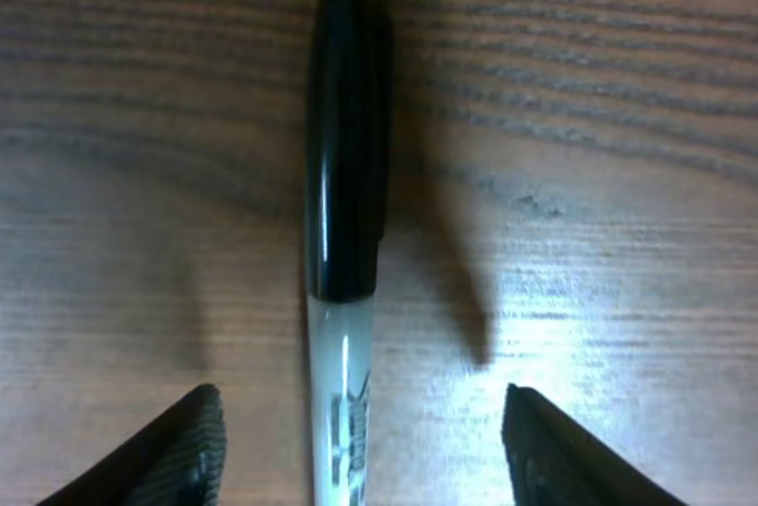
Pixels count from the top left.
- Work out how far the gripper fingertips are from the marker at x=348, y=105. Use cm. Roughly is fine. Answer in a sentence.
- The distance from the fingertips to the marker is 6 centimetres.
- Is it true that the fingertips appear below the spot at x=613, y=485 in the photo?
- No.
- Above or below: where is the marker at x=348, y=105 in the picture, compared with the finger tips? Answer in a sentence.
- The marker at x=348, y=105 appears above the finger tips in the picture.
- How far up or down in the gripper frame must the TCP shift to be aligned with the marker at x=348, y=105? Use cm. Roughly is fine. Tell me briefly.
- You'd move 6 centimetres up.
